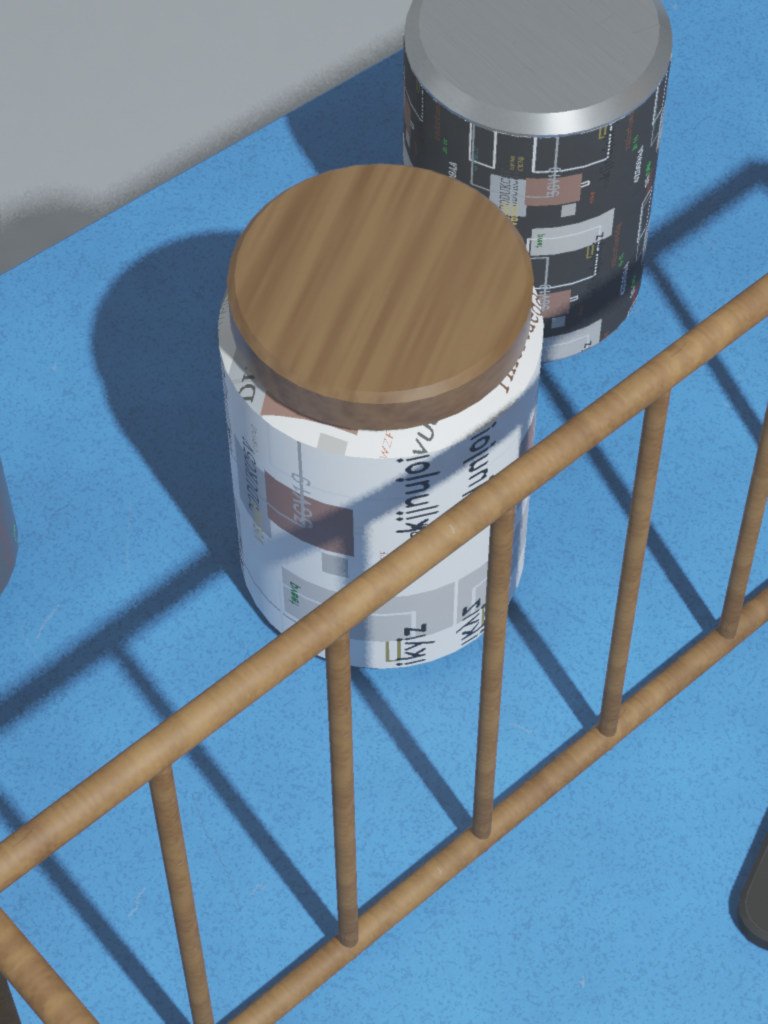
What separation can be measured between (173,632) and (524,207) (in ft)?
0.508

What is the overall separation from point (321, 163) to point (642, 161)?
140mm

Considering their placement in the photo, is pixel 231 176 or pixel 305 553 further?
pixel 231 176

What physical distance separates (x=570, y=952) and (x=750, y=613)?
0.112m

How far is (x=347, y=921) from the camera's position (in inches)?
24.16

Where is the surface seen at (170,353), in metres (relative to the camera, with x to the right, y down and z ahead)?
(-0.065, -0.048, 0.744)

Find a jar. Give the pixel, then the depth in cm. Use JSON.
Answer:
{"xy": [376, 394], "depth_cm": 57.6}

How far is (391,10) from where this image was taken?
1743 mm

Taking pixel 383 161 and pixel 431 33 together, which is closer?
pixel 431 33

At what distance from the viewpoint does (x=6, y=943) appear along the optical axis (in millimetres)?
451

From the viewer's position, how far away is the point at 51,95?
1699 millimetres

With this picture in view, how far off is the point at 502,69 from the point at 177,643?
0.601 ft

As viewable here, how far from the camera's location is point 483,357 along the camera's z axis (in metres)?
0.582

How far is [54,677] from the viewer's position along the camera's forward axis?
2.236 ft

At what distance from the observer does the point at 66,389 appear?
736mm

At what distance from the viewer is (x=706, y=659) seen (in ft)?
2.213

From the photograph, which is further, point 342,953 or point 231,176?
point 231,176

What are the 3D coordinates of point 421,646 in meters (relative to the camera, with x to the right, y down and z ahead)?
(0.010, 0.037, 0.669)
